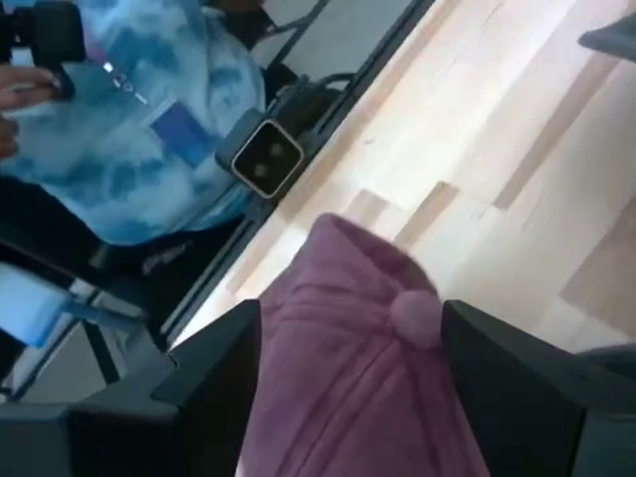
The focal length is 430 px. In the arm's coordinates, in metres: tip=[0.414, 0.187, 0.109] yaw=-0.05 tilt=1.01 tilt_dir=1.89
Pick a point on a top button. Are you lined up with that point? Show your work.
Top button: pixel (412, 316)
Going straight down, the gripper lands at: (361, 319)
Error right in the picture ≈ 0.013 m
Error up in the picture ≈ 0.000 m
Picture right, in the arm's axes = (cos(yaw), sin(yaw)) = (cos(-0.05), sin(-0.05)) = (0.999, -0.050)
Picture up, in the arm's axes = (-sin(yaw), cos(yaw)) = (0.050, 0.999)
Move = error right × picture right + error up × picture up = 0.013 × (0.999, -0.050) + 0.000 × (0.050, 0.999) = (0.013, -0.001) m
New position = tip + move = (0.414, 0.187) + (0.013, -0.001) = (0.427, 0.186) m
Length of the move = √(0.013² + (-0.001)²) = 0.013 m
Lined up (within 0.02 m)? 0.013 < 0.02, so yes
